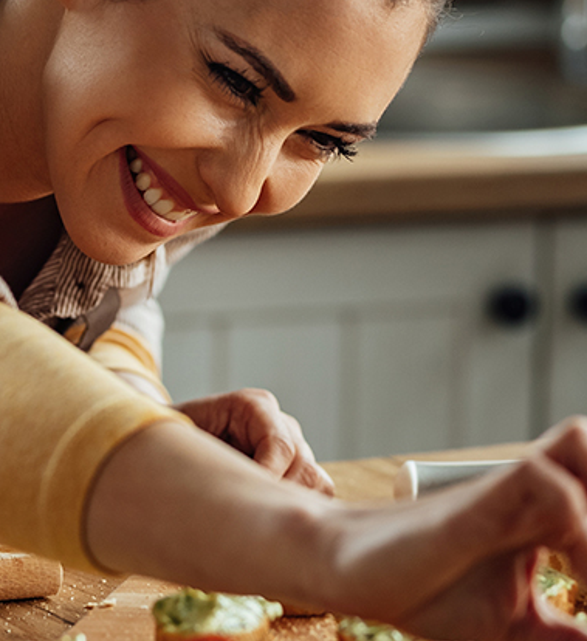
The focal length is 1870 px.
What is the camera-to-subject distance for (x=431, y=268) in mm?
2409

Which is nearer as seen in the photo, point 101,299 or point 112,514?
point 112,514

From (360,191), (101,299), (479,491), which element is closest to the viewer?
(479,491)

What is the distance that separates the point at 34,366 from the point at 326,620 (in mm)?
329

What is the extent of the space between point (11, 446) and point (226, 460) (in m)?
0.10

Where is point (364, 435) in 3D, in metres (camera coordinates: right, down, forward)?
(0.09, 0.15, 2.45)

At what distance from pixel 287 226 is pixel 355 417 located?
0.28 m

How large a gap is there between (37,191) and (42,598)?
0.31 meters

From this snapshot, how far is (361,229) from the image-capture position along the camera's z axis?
2361mm

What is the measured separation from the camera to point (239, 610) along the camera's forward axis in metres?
1.07

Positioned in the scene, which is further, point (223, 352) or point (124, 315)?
point (223, 352)

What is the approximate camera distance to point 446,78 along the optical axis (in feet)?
10.0

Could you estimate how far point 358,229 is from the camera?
2361 mm

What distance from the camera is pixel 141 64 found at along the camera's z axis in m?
1.15

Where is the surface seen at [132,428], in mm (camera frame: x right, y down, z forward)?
(-74, 49, 863)

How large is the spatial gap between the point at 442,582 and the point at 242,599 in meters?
0.28

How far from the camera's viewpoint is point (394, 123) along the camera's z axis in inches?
112

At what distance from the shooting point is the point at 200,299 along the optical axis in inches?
92.0

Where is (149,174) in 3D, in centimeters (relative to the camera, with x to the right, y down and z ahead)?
(-9, -9, 120)

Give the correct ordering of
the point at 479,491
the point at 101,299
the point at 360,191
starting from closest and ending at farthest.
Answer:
the point at 479,491 < the point at 101,299 < the point at 360,191

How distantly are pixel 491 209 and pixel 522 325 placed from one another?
171 millimetres

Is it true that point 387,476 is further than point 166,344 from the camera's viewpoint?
No

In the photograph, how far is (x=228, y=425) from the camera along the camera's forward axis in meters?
1.40
